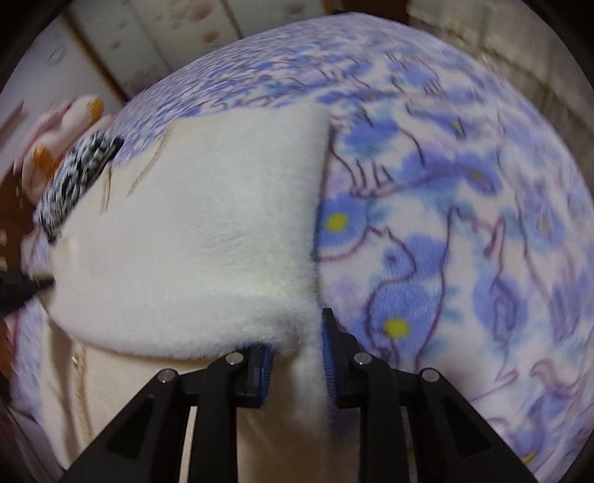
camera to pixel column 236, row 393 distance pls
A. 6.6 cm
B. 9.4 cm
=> A
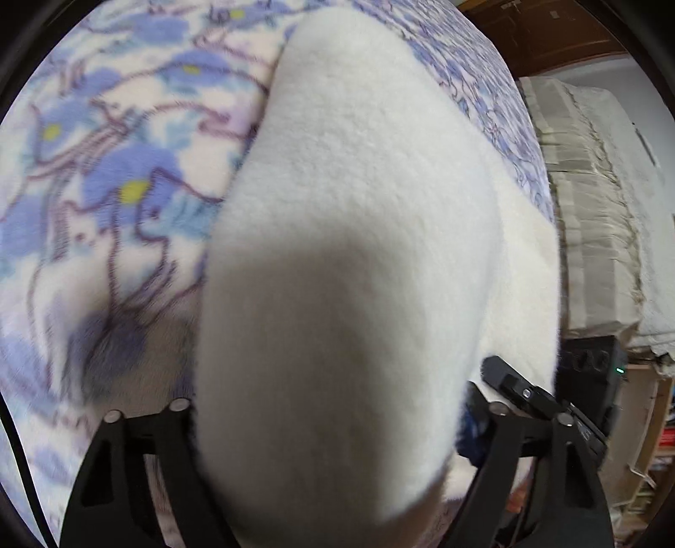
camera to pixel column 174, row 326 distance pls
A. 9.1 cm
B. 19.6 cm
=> A
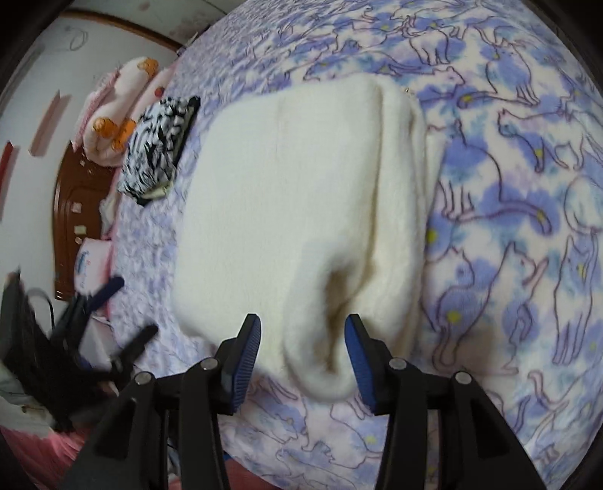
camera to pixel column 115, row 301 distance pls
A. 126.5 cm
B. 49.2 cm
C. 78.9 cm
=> C
